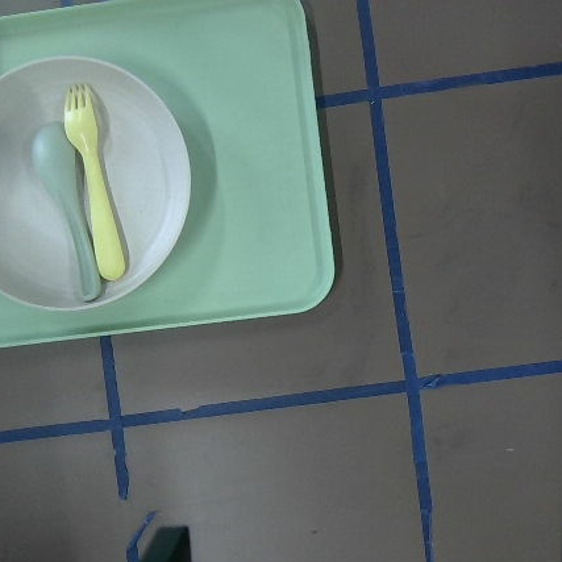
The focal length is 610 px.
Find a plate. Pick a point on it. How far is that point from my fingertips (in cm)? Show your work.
Where the fingertips would meet: at (373, 538), depth ≈ 16.0 cm
Plate: at (13, 237), depth ≈ 50.5 cm
Forward = object depth - fingertip depth = 50.5 - 16.0 = 34.5 cm
Right of the fingertips ≈ -27.1 cm
Down from the fingertips ≈ -12.4 cm
Straight-line distance = √(forward² + right² + down²) = √(34.5² + (-27.1)² + (-12.4)²) = 45.6 cm
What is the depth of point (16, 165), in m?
0.51
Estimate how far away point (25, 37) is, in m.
0.50
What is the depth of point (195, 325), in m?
0.50
